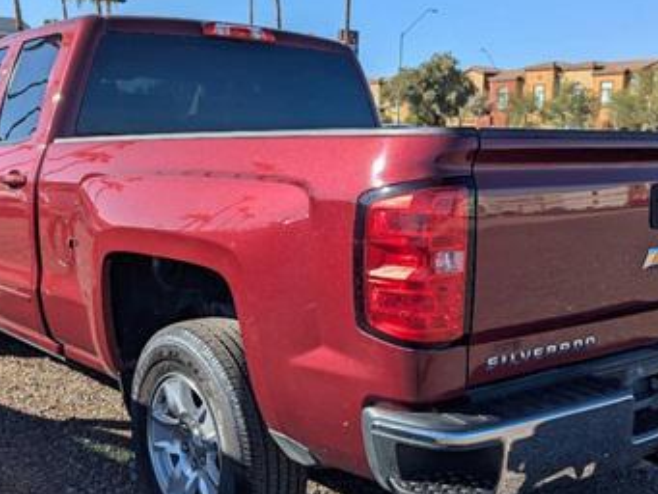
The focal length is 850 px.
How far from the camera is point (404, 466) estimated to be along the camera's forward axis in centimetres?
222

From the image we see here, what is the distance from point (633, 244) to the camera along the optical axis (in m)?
2.63

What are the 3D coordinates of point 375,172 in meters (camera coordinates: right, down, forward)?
(0.12, -0.19, 2.25)

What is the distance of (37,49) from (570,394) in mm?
3201

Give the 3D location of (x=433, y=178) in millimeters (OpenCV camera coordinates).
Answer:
(267, -174, 2166)

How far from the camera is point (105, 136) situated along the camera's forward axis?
12.8ft

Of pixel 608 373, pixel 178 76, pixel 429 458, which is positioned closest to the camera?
pixel 429 458

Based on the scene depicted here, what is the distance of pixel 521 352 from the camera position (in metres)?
2.39

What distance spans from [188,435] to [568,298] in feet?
4.89

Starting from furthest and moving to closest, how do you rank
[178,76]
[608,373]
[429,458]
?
[178,76] > [608,373] > [429,458]

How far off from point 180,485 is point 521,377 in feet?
4.74

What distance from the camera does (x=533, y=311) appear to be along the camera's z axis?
94.3 inches

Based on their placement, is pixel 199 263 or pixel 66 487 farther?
pixel 66 487

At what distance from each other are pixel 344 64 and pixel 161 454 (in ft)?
8.19

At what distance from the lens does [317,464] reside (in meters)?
2.57

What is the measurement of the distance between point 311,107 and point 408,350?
8.30ft

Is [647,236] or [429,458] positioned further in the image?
[647,236]

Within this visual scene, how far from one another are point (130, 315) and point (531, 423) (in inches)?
77.0

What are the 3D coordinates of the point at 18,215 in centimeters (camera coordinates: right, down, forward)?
(-142, -14, 398)

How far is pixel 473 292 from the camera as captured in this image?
2230 mm

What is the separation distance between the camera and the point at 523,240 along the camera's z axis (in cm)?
232

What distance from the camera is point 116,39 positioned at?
4058 millimetres
